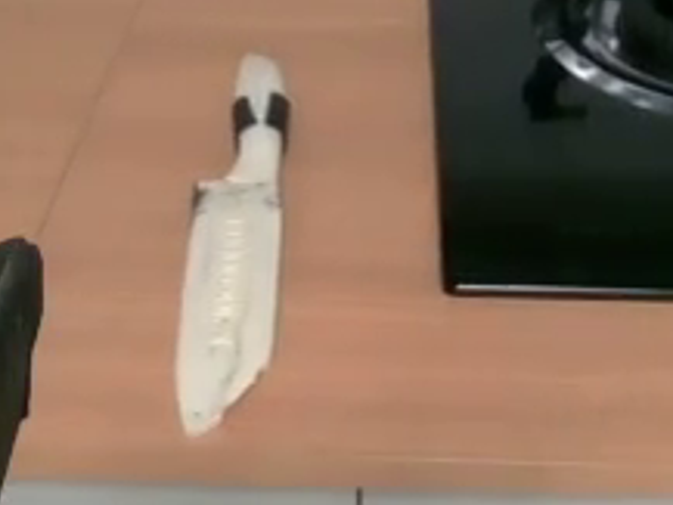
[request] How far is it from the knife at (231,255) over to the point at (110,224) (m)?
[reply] 0.065 m
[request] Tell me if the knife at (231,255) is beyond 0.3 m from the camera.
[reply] yes
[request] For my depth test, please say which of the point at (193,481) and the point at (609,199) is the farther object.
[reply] the point at (609,199)
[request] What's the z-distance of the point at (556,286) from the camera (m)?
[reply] 0.437 m
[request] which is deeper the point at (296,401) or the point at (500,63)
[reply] the point at (500,63)
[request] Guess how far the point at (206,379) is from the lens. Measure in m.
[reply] 0.392 m
